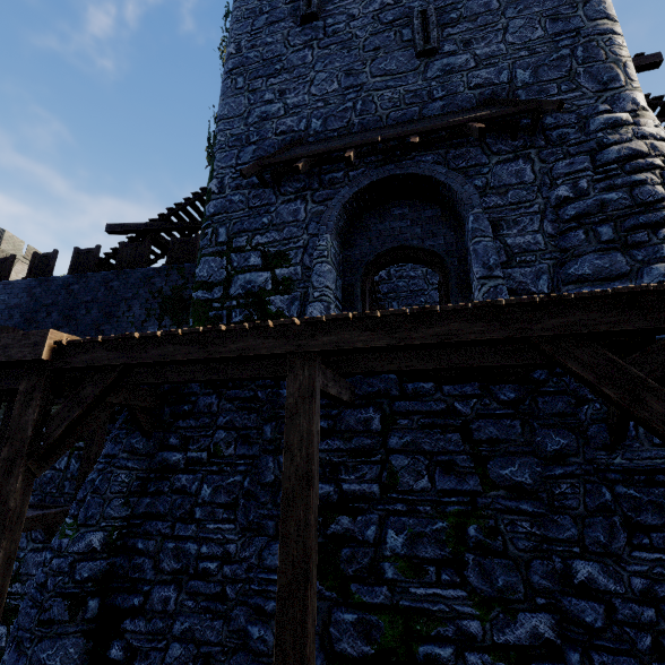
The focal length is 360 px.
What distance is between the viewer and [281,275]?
797 cm

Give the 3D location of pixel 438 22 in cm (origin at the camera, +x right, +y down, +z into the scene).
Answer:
(261, -765, 882)

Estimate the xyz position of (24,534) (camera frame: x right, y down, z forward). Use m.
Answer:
(-8.71, 5.71, 10.42)

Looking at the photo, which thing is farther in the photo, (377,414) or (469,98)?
(469,98)

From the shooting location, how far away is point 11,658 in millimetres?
5562

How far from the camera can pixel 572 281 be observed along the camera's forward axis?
6085 millimetres

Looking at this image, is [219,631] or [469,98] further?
[469,98]

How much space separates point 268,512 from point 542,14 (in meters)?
11.8

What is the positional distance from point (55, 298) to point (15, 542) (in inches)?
386

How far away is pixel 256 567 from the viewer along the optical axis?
18.4ft

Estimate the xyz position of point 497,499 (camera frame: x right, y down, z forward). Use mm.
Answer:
(2356, 2391, 5164)

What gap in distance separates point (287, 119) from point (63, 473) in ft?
38.7

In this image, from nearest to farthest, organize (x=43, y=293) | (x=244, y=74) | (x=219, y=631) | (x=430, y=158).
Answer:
1. (x=219, y=631)
2. (x=430, y=158)
3. (x=244, y=74)
4. (x=43, y=293)

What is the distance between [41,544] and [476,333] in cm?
1300

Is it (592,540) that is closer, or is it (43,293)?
(592,540)

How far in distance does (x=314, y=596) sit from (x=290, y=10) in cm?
1398

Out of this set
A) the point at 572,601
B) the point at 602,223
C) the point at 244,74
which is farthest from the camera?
the point at 244,74

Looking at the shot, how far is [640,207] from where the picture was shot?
6.06m

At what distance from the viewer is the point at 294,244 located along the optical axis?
810 centimetres

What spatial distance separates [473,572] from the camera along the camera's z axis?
4859 millimetres

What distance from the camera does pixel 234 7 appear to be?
37.8 ft

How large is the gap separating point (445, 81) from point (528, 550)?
931cm

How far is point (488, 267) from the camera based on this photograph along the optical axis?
6.49 m
